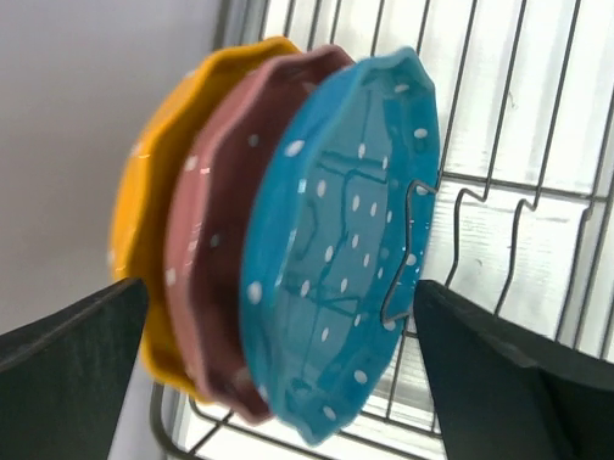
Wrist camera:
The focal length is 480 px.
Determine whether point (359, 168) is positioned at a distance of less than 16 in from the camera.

Yes

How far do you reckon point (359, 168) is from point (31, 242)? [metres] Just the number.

0.174

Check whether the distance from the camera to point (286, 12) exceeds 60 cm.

No

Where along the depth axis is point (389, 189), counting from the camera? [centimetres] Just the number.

26.8

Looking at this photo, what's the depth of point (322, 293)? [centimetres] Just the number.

23.1

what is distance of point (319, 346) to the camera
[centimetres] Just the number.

24.1

